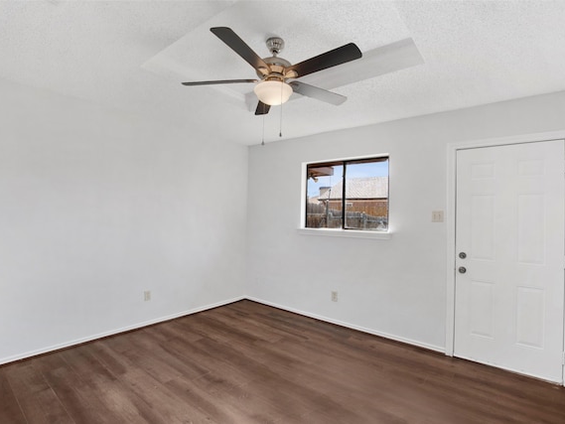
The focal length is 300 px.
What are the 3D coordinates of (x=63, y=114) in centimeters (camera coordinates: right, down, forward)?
(-216, -96, 299)

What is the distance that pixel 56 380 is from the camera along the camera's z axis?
2437 mm

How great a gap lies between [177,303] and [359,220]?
2.61 meters

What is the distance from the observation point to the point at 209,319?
3895 millimetres

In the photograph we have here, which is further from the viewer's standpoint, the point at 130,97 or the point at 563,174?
the point at 130,97

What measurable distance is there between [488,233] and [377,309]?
55.6 inches

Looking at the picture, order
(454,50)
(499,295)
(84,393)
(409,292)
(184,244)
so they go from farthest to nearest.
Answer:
(184,244), (409,292), (499,295), (84,393), (454,50)

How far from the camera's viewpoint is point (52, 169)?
9.59ft

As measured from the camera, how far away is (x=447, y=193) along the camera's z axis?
299 cm

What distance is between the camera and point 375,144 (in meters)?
3.51

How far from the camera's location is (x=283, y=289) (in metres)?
4.36

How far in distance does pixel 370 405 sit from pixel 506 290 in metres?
1.65

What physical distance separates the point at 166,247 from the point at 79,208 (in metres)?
1.06

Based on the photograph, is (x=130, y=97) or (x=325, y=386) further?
(x=130, y=97)

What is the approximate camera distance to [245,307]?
4.41m

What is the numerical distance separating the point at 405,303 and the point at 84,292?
3.40m

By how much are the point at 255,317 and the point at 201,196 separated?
1.82 meters

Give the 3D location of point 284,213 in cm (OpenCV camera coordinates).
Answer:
(3, 3, 439)

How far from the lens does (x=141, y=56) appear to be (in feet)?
7.24

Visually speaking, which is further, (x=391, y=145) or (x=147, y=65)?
(x=391, y=145)

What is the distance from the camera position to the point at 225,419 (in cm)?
201

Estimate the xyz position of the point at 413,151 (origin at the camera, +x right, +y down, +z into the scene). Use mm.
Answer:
(1435, -661, 3231)

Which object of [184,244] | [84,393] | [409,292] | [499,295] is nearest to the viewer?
[84,393]
